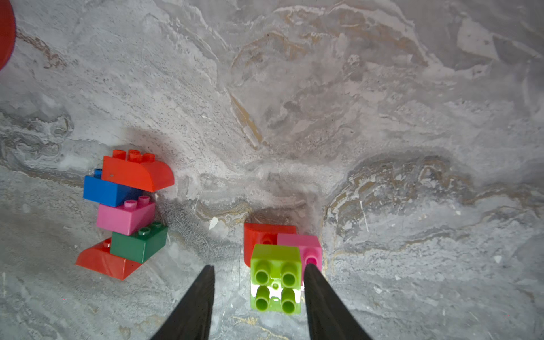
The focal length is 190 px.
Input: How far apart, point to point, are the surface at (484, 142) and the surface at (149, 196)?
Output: 29.1 centimeters
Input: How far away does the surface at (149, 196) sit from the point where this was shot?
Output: 19.0 centimeters
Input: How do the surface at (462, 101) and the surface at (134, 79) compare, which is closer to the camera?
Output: the surface at (462, 101)
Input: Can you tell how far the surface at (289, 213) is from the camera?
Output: 17.1 centimeters
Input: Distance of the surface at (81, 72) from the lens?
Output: 18.8 centimeters
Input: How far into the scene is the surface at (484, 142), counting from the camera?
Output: 14.7 centimeters
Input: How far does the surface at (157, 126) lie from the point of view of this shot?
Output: 18.2 centimeters
